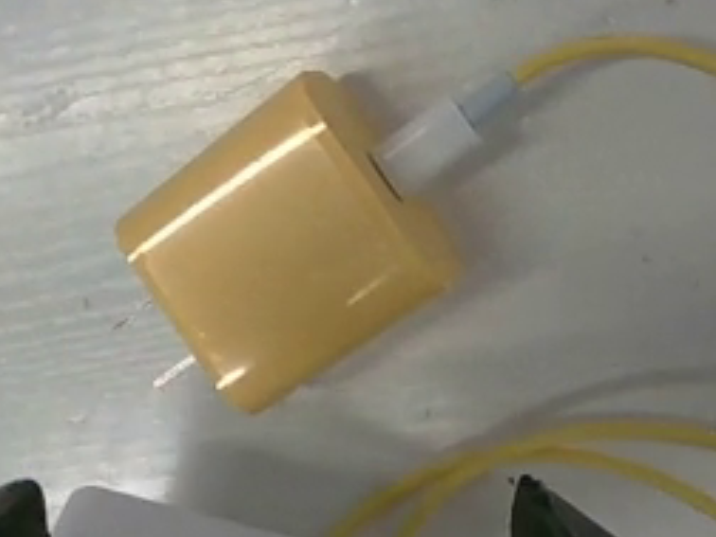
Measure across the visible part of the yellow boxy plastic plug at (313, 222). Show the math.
Real span ~ 6.9 cm
Edge pixels: (170, 318), (506, 94)
Span in pixels = sqrt((506 - 170)**2 + (318 - 94)**2) = 404 px
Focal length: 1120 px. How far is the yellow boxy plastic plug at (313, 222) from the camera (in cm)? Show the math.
Distance = focal length * real span / span in pixels = 1120 * 6.9 / 404 = 19.1 cm
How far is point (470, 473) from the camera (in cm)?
20.9
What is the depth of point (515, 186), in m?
0.194
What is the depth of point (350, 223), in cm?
17.5
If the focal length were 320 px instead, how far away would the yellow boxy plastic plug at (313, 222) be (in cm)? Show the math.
Distance = focal length * real span / span in pixels = 320 * 6.9 / 404 = 5.5 cm
